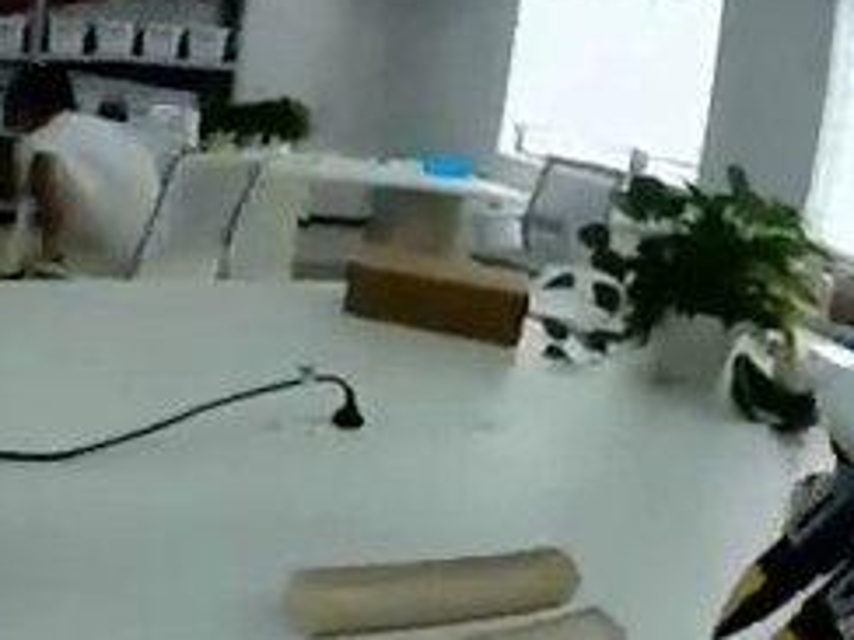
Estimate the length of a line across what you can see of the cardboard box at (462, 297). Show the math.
True span ≈ 30.4 cm
Endpoints: (348, 274), (526, 310)
Span in the image = √((526 − 348)² + (310 − 274)²) = 182 px
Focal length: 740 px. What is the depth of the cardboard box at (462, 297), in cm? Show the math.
Distance from the camera = focal length × true span ÷ span in the image = 740 × 30.4 ÷ 182 = 123.6 cm
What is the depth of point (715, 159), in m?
3.065
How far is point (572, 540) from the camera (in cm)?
67.1
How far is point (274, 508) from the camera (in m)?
0.665
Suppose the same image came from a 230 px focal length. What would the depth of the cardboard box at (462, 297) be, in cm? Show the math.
Distance from the camera = focal length × true span ÷ span in the image = 230 × 30.4 ÷ 182 = 38.4 cm
